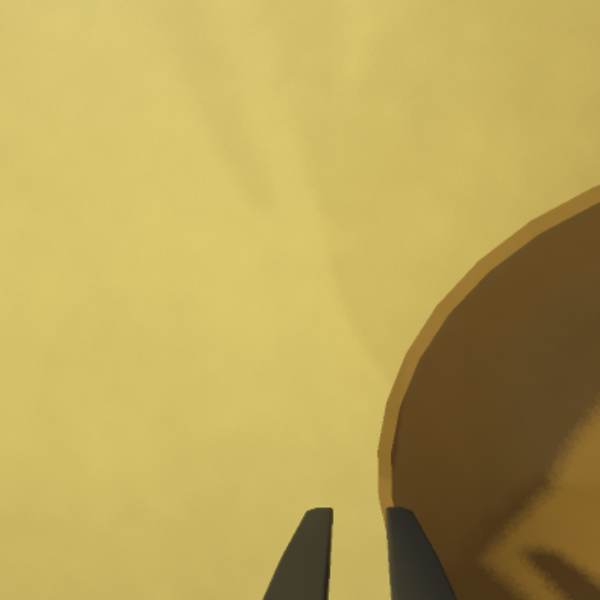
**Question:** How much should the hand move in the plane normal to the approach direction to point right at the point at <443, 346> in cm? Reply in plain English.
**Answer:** 1.9 centimeters to the right and 3.1 centimeters up should do it.

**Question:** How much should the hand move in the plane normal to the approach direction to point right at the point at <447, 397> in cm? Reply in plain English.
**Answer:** 2.3 centimeters to the right and 1.3 centimeters up should do it.

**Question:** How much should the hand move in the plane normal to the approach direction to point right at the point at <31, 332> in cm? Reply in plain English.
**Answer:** 10.3 centimeters to the left and 1.5 centimeters up should do it.

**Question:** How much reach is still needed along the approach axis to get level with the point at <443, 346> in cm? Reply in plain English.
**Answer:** Approx. 1.8 centimeters.

